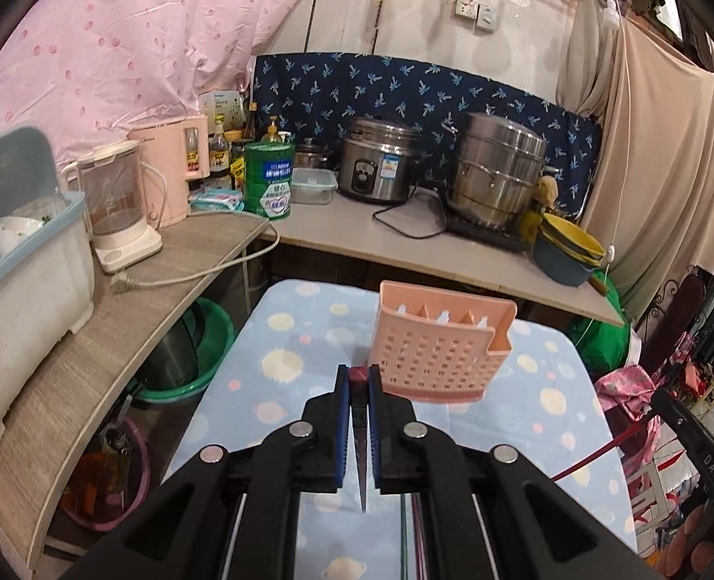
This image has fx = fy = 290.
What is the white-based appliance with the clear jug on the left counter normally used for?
Blending food or drinks
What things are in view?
A pink basket on a spotted blue tablecloth, a blender, a pink kettle, a green tin, a rice cooker, a steel steamer pot, basins, curtains and black gripper jaws are in view.
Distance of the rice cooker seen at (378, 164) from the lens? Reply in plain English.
The rice cooker seen at (378, 164) sits about 81.3 cm away.
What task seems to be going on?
The gripper seems to be holding a thin stick, perhaps to put it in the pink basket on the table.
